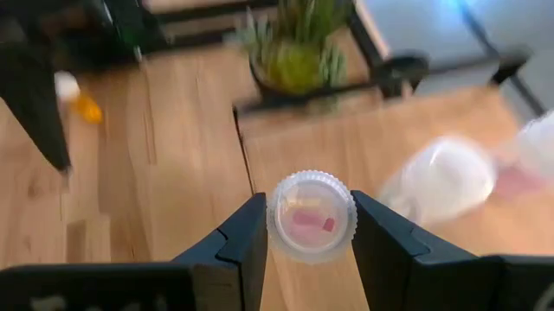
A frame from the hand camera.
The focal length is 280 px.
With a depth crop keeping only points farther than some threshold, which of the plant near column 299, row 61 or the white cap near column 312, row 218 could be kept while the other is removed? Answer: The plant.
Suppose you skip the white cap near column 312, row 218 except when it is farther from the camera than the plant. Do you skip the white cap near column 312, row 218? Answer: Yes.
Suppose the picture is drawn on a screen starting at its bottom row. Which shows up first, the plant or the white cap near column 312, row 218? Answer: The white cap.
